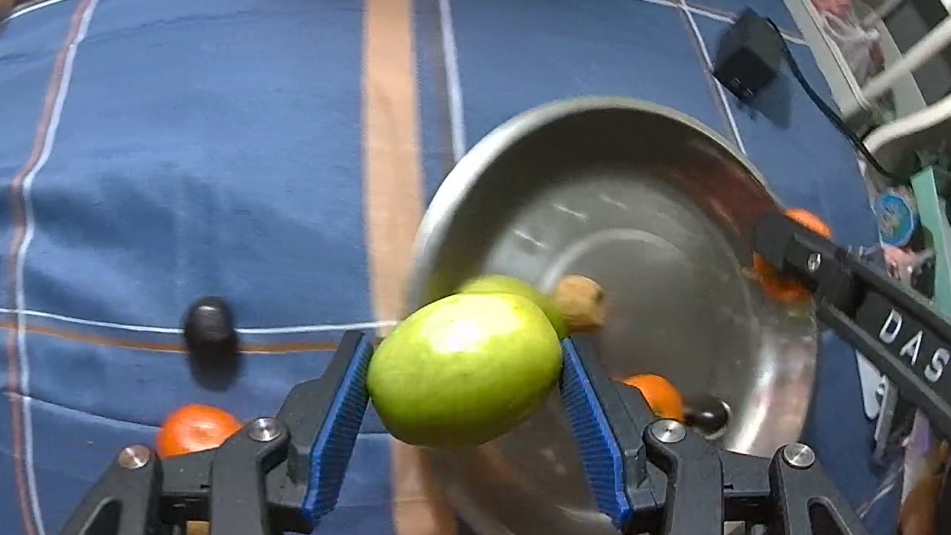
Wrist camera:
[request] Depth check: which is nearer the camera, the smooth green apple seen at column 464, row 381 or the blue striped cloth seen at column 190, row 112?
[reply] The smooth green apple
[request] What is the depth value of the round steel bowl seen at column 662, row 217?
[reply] 23.9 centimeters
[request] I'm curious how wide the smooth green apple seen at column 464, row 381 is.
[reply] 4.8 centimeters
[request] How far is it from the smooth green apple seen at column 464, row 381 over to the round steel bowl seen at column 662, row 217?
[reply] 18.4 centimeters
